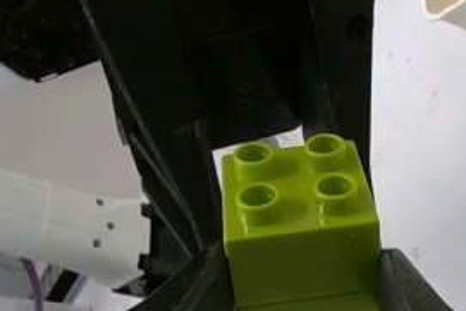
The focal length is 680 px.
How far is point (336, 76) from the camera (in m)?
0.19
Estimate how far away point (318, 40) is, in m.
0.19
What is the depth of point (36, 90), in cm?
78.9
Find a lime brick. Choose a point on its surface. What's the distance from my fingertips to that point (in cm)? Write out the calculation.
Where the fingertips would meet: at (305, 260), depth ≈ 14.9 cm
Lime brick: at (303, 239), depth ≈ 13.6 cm
Forward = object depth - fingertip depth = 13.6 - 14.9 = -1.3 cm
Right of the fingertips ≈ 0.0 cm
Down from the fingertips ≈ -0.6 cm
Distance = sqrt(forward^2 + right^2 + down^2) = sqrt((-1.3)^2 + 0.0^2 + (-0.6)^2) = 1.4 cm
